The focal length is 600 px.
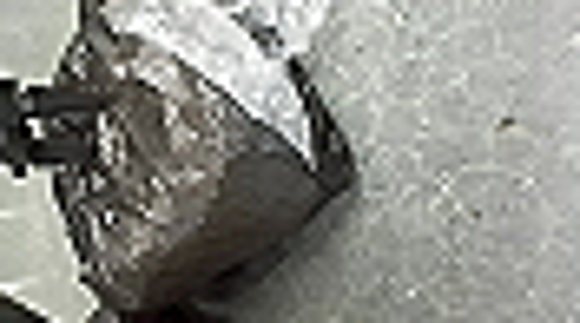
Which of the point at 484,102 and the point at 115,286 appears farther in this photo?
the point at 115,286

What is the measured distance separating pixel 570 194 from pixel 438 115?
12.0 cm

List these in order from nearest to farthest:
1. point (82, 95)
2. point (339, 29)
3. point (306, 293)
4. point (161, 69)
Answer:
point (161, 69) → point (82, 95) → point (339, 29) → point (306, 293)

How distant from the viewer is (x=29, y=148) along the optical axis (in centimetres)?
55.7

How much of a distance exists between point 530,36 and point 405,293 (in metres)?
0.242

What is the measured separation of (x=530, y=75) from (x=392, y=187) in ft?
0.501

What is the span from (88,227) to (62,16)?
0.520 meters

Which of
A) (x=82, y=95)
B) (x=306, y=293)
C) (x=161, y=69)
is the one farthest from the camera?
(x=306, y=293)

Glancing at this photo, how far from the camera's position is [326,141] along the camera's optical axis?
542mm

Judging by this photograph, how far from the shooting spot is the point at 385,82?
528 millimetres

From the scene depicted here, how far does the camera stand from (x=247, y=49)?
523 mm

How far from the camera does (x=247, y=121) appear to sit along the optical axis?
18.16 inches

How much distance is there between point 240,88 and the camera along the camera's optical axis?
0.477m

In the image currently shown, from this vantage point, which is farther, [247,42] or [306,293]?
[306,293]

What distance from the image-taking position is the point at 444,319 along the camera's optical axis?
50.6cm

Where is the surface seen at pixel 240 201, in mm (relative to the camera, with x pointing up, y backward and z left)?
(-32, -486, 40)

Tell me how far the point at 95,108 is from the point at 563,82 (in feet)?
1.212

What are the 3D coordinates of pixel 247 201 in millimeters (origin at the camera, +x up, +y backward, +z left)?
(-32, -489, 35)

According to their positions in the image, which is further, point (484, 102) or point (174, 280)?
point (174, 280)

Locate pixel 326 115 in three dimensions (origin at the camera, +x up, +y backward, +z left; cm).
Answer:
(4.4, -56.5, -3.4)

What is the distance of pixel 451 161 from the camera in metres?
0.490

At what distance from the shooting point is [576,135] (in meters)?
0.424

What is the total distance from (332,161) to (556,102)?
0.194 metres
